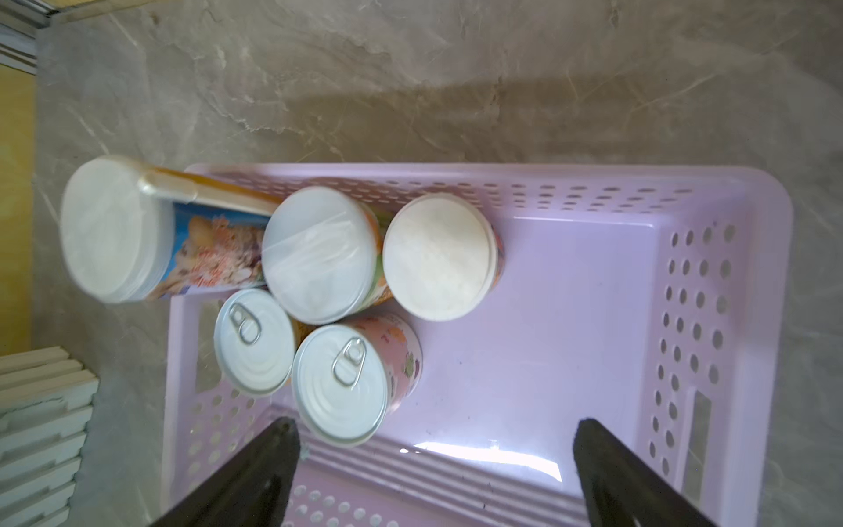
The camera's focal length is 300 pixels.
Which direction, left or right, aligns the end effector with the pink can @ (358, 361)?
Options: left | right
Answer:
left
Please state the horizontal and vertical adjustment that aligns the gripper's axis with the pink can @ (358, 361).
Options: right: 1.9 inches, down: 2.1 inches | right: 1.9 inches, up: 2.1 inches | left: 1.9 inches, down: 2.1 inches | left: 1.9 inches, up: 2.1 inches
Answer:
left: 1.9 inches, down: 2.1 inches
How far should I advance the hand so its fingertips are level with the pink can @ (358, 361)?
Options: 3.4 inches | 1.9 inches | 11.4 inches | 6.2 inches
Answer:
3.4 inches
